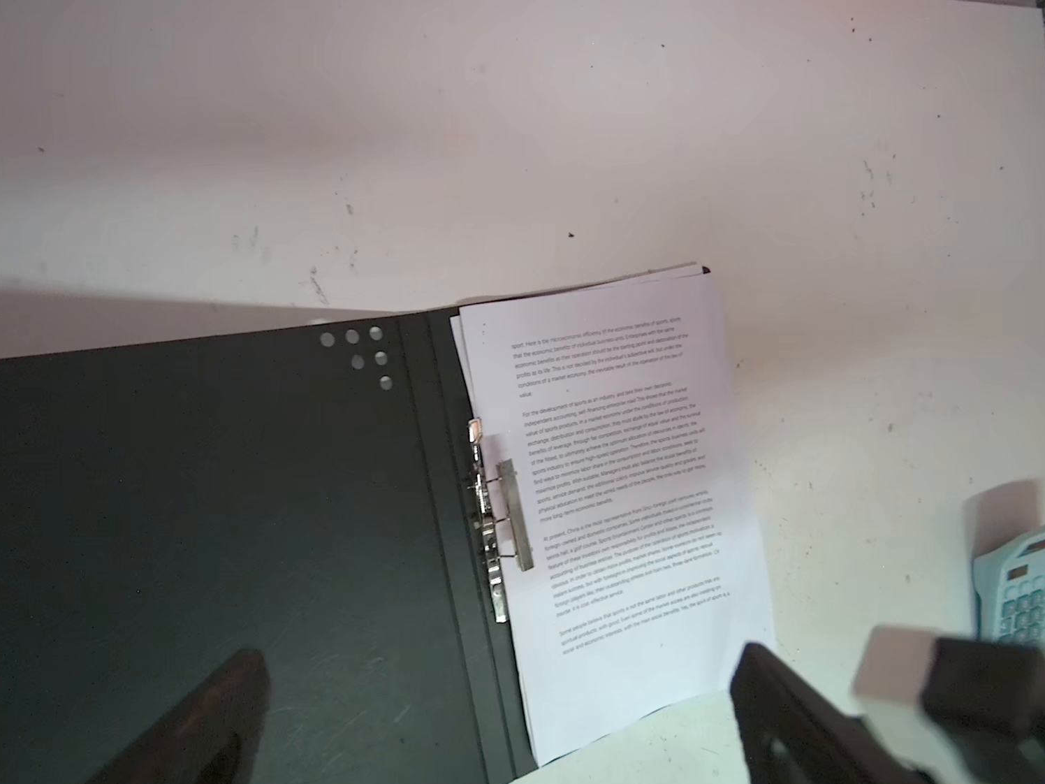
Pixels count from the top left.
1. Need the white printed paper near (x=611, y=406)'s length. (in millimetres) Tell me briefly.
302 mm.
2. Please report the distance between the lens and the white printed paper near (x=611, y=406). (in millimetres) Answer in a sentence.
The white printed paper near (x=611, y=406) sits about 351 mm away.
